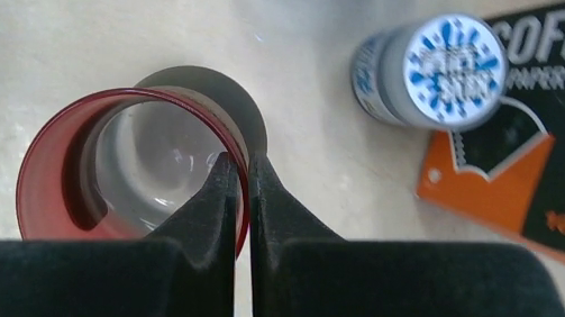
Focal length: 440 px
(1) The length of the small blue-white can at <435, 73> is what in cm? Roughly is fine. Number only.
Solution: 9
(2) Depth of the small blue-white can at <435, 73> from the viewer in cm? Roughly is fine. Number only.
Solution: 24
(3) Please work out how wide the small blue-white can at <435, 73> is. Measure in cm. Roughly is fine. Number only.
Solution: 6
